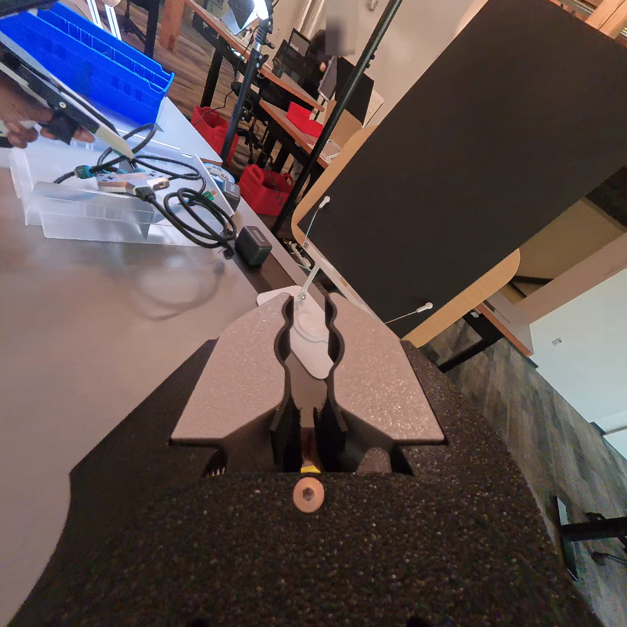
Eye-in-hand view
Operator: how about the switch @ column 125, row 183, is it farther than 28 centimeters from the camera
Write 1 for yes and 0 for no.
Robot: 1
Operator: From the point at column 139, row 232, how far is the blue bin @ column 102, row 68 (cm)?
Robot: 45.6
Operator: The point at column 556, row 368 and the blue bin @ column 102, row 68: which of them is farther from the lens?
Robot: point at column 556, row 368
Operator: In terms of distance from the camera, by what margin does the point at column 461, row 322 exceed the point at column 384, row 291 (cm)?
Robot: 295.5
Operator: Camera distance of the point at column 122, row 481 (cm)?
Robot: 5.5
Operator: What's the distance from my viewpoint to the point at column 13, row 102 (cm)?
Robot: 29.4
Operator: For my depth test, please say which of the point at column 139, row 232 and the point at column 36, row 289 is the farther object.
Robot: point at column 139, row 232
